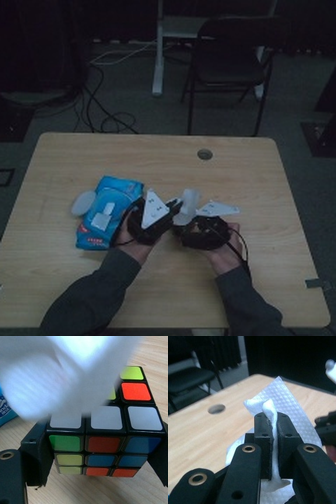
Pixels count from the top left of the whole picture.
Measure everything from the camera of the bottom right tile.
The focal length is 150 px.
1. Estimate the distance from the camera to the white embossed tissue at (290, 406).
5.3in
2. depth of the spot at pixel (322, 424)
6.8in
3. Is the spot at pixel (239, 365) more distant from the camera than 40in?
yep
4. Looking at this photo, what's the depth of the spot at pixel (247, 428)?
13.9in
